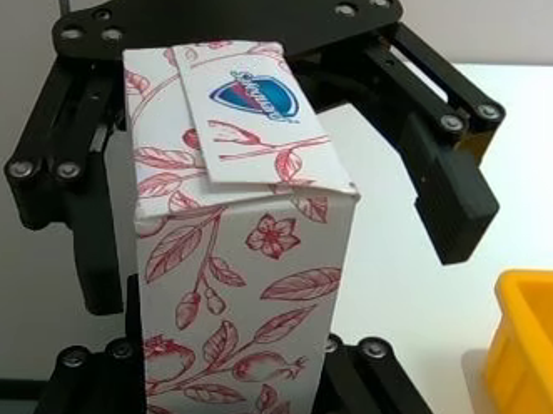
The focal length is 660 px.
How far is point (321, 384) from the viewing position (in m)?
0.15

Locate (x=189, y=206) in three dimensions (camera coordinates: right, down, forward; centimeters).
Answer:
(-1.5, 0.0, 11.2)

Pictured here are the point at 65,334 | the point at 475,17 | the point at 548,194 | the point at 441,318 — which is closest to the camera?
the point at 441,318

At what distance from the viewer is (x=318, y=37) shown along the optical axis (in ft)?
0.52

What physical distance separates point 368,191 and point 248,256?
47.3cm

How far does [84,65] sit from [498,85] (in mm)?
718

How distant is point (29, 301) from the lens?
0.97 meters

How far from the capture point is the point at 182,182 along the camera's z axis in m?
0.12

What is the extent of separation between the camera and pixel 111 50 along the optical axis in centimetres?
14.7

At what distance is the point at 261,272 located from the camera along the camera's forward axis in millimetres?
122

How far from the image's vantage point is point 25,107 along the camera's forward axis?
2.574ft

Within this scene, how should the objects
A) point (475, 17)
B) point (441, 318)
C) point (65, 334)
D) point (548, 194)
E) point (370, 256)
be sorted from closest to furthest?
point (441, 318)
point (370, 256)
point (548, 194)
point (475, 17)
point (65, 334)

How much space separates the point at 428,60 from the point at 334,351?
7.1 cm

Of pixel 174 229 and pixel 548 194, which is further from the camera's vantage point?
pixel 548 194

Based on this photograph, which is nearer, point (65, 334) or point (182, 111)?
point (182, 111)

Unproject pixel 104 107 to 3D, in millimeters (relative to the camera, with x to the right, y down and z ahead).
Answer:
(-37, -21, 139)

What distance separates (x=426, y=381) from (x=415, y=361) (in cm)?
1.7

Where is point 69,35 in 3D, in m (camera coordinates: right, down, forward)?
(-0.049, -0.040, 0.151)

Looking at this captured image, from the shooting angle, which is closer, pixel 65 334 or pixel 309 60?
pixel 309 60

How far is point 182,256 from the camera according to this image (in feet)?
0.38

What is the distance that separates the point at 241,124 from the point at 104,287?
4.1 centimetres

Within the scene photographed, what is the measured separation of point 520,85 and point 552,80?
0.04 m

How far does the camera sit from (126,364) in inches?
5.66
